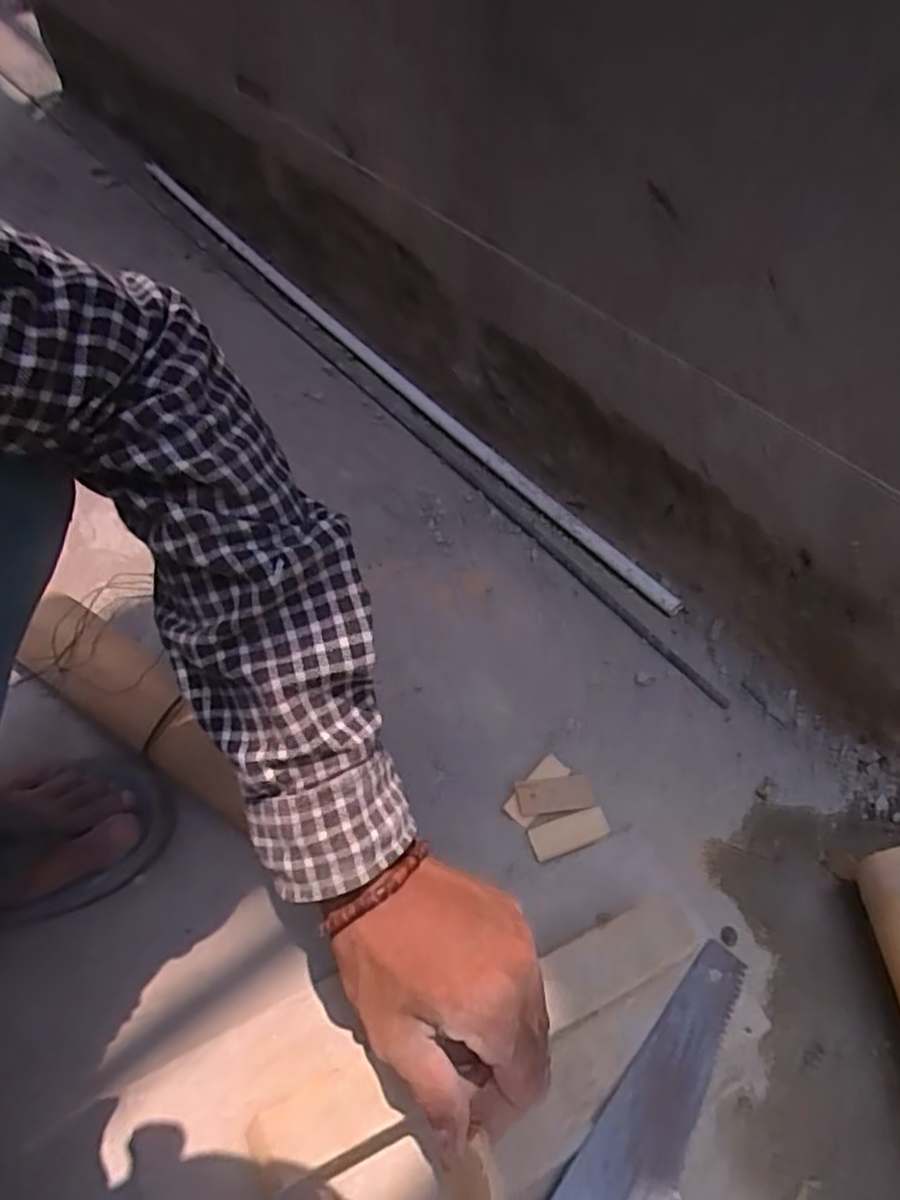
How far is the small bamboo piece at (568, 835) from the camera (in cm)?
53.8
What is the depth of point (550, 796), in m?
0.547
